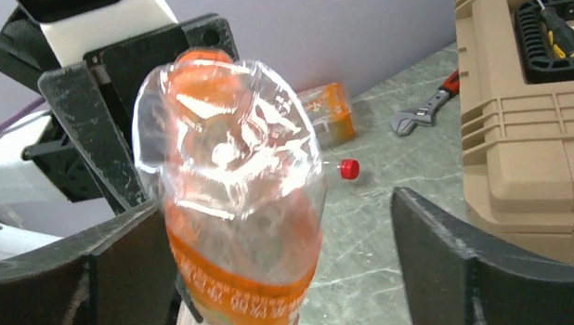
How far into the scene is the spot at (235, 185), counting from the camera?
I'd estimate 94 mm.
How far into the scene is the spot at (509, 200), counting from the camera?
I'd estimate 322 mm.
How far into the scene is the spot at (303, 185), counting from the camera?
I'd estimate 93 mm.
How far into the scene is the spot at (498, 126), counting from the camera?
I'd estimate 359 mm.
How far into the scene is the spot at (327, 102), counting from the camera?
I'd estimate 698 mm.
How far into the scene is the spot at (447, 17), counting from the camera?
I'd estimate 787 mm.
